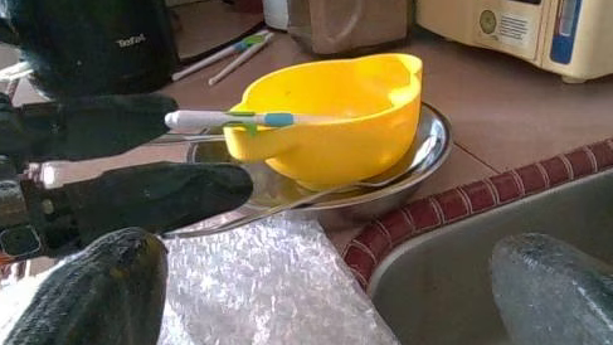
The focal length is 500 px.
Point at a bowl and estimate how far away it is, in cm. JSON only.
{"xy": [370, 92], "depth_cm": 34.7}
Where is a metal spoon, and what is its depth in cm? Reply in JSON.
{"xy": [427, 146], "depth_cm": 30.0}
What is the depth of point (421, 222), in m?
0.293
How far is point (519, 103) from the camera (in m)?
0.393
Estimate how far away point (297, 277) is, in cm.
22.6
